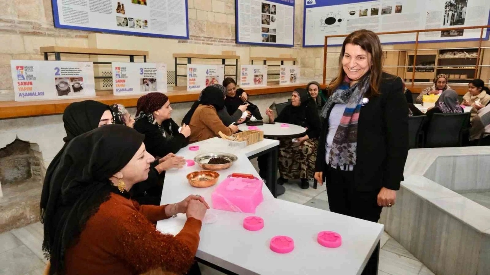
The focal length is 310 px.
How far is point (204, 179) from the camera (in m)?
1.739
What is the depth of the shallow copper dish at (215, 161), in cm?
207.2
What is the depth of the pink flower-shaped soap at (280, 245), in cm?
108.8
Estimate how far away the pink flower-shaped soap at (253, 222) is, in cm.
124.1
